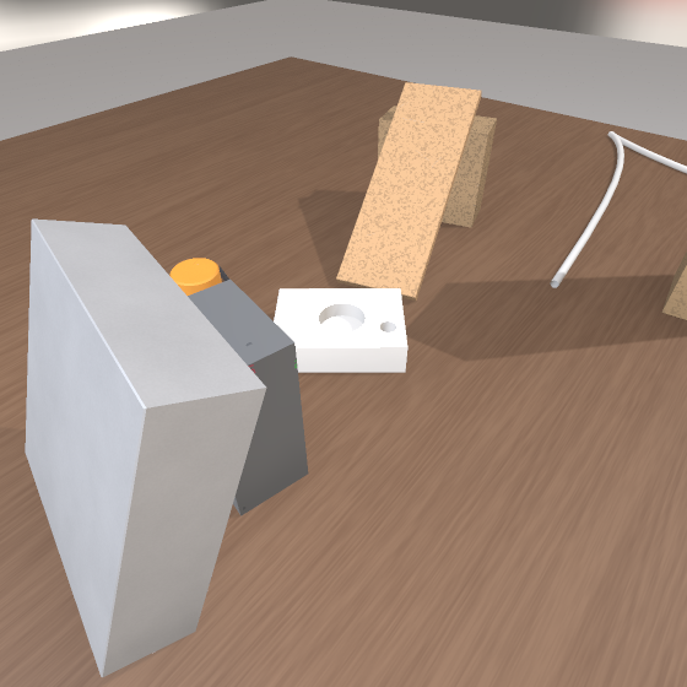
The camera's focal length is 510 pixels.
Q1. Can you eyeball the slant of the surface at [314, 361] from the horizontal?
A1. 90 deg

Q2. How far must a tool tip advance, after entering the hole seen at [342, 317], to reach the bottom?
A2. 1.1 cm

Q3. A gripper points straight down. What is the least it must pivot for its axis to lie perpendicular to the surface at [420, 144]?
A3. 34 deg

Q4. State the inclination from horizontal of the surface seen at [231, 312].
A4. 0 deg

